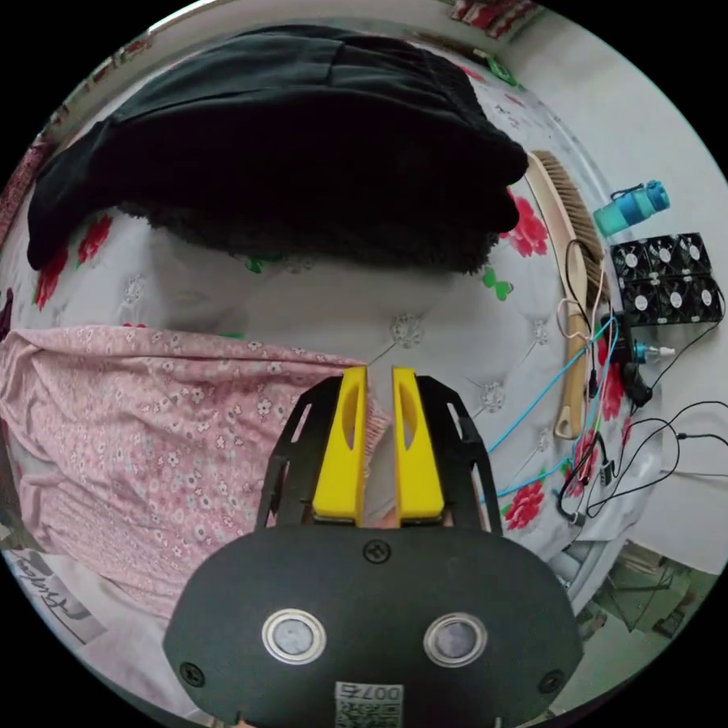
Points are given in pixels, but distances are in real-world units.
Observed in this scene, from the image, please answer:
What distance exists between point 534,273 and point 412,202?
26.1 cm

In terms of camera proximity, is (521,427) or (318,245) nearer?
(318,245)

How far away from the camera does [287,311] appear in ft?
0.688

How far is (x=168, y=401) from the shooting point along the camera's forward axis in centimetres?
17.4

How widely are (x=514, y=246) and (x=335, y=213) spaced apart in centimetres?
27.9

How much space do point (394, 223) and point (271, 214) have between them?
10.0 centimetres

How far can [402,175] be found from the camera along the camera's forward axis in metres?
0.130

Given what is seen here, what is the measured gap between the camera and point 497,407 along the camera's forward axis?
0.251m

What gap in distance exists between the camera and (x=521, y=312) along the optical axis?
0.876 feet

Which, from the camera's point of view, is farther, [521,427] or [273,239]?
[521,427]

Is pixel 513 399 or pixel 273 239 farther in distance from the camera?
pixel 513 399

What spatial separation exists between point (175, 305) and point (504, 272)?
402 millimetres

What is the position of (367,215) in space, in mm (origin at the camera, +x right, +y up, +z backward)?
(2, 119, -162)

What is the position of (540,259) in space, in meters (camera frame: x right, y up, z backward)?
(0.288, 0.176, -0.285)

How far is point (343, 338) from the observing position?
219 millimetres

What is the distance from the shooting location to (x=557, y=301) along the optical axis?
28.8cm

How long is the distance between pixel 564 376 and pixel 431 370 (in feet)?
0.836

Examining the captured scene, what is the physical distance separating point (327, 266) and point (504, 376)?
9.61 inches

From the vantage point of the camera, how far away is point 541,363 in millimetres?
271

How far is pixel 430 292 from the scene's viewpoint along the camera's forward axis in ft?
0.782

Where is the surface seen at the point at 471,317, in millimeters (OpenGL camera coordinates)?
(126, 55, -248)
